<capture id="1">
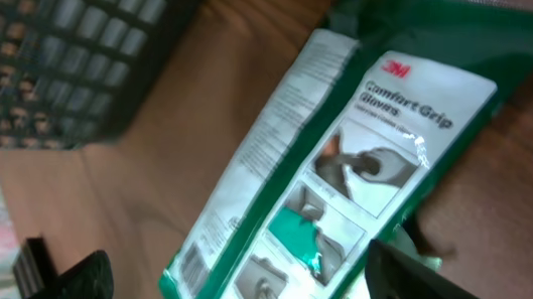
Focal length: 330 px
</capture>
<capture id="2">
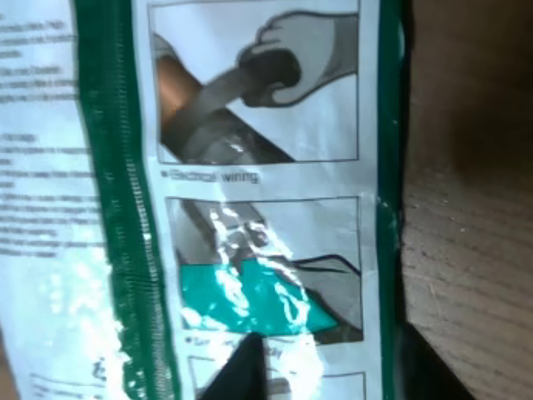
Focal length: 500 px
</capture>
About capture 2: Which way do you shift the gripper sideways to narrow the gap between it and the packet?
left

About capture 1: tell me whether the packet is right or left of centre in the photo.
right

